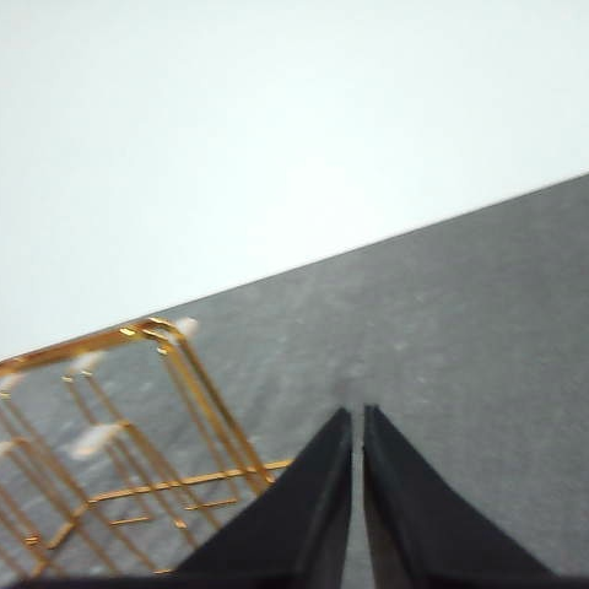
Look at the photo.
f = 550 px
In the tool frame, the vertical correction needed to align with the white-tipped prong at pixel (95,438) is 10 cm down.
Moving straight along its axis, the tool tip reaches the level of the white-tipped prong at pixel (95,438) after 13 cm.
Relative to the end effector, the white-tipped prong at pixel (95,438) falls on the left.
